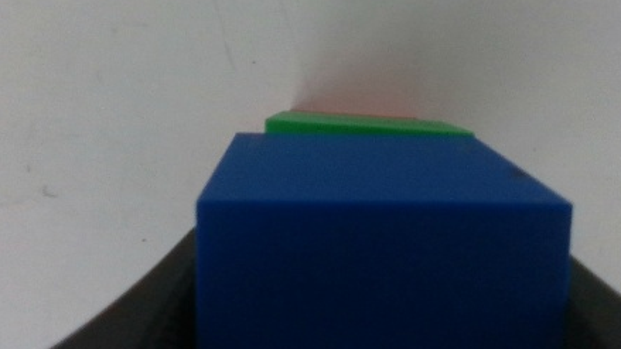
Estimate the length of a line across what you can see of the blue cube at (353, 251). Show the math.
Real span ~ 6.0 cm
Opposite edges: (197, 251), (567, 251)
Span in pixels = 567 - 197 = 370 px
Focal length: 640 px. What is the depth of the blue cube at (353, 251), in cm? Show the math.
Distance from the camera = focal length * real span / span in pixels = 640 * 6.0 / 370 = 10.4 cm
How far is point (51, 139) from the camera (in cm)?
24.8
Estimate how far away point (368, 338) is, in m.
0.108
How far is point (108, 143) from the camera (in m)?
0.248
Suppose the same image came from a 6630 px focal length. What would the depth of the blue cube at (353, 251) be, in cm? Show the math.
Distance from the camera = focal length * real span / span in pixels = 6630 * 6.0 / 370 = 107.5 cm
